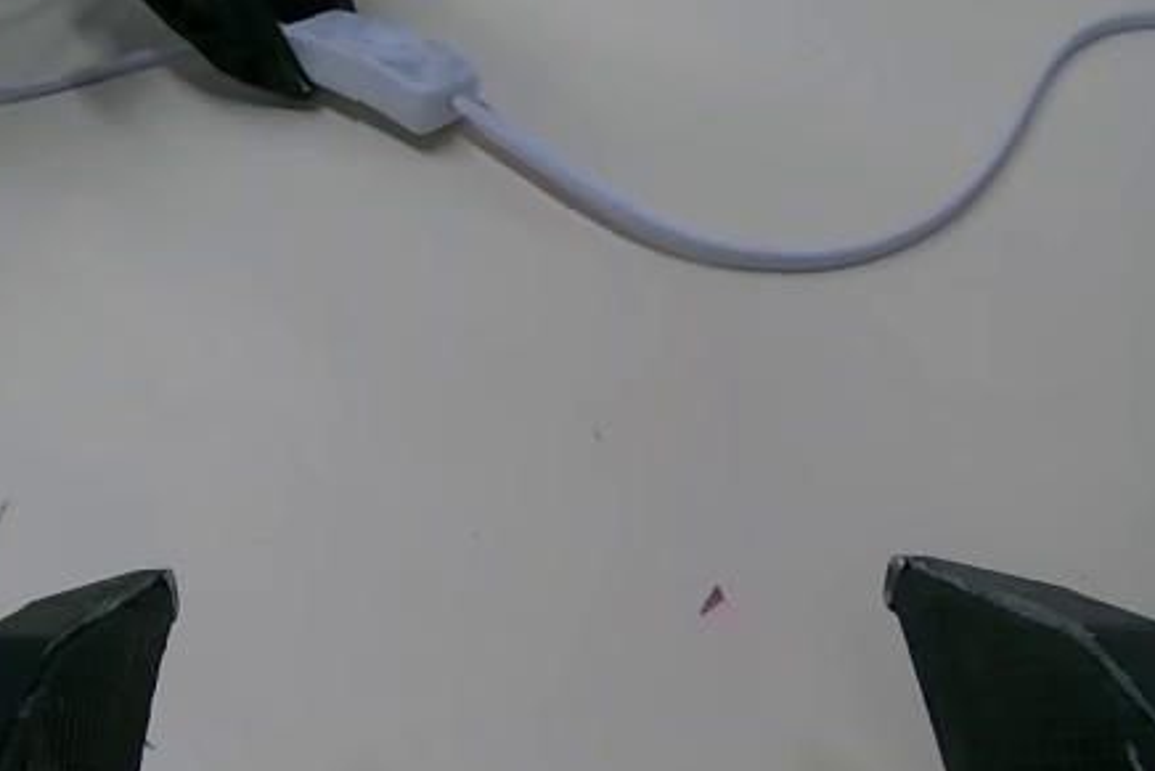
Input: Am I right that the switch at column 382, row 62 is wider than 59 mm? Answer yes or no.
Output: No
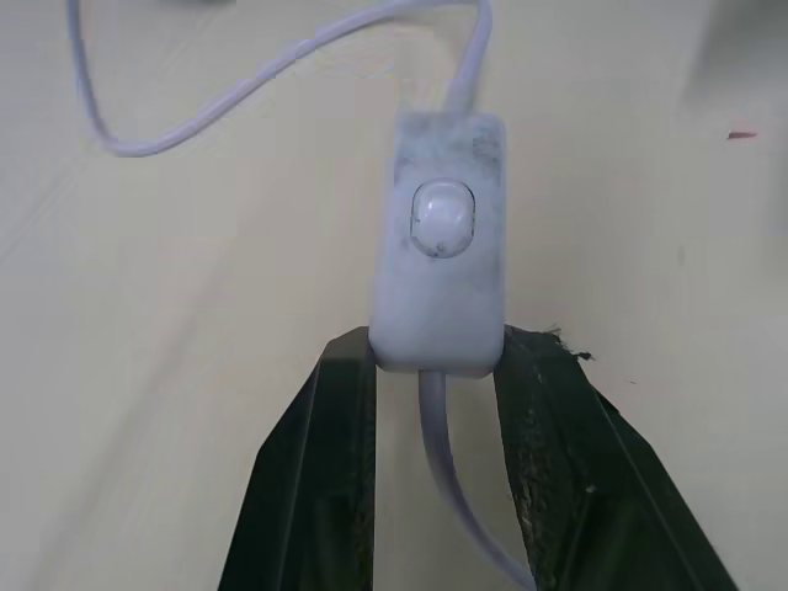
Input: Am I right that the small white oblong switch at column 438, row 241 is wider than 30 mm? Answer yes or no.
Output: No
